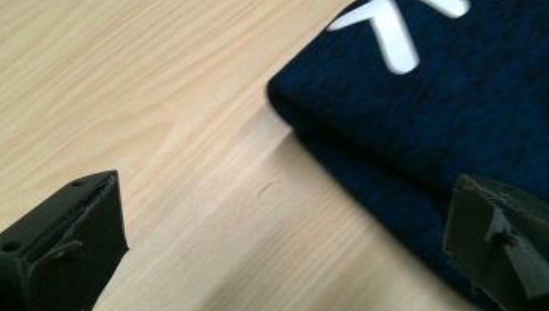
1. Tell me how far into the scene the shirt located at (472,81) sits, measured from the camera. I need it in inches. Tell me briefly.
In this image, the depth of the shirt located at (472,81) is roughly 6 in.
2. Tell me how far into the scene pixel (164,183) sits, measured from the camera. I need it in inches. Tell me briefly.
In this image, the depth of pixel (164,183) is roughly 6 in.
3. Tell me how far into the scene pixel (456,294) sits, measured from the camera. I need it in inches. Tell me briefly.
In this image, the depth of pixel (456,294) is roughly 5 in.
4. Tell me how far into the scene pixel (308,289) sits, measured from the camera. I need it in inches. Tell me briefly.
In this image, the depth of pixel (308,289) is roughly 5 in.
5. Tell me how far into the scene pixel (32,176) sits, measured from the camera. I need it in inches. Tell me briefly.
In this image, the depth of pixel (32,176) is roughly 6 in.
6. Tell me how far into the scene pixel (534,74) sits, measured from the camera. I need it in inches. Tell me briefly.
In this image, the depth of pixel (534,74) is roughly 6 in.
